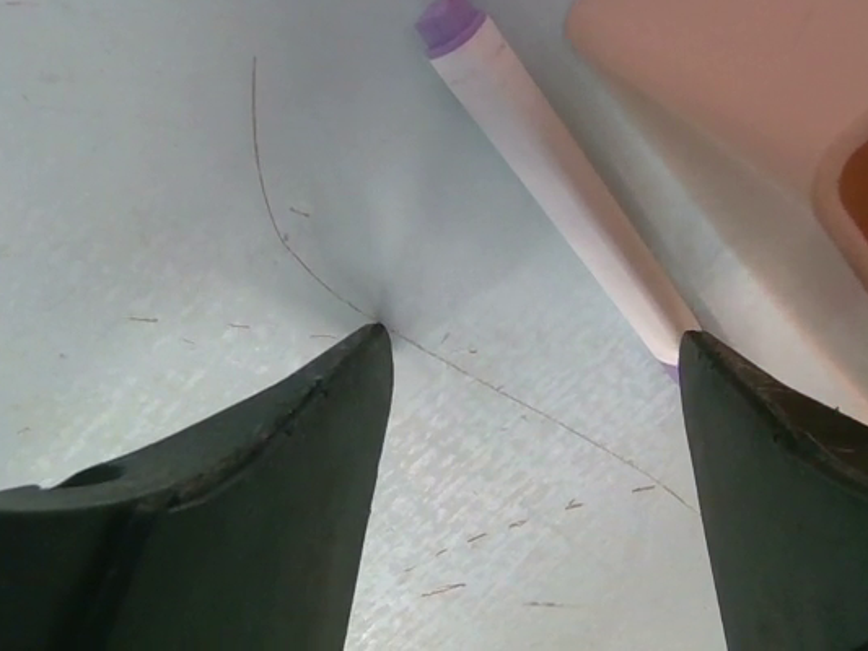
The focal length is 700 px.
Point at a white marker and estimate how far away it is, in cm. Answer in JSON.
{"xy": [473, 57], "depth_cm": 12.9}
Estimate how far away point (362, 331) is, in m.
0.143
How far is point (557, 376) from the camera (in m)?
0.165
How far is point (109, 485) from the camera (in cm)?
7.0
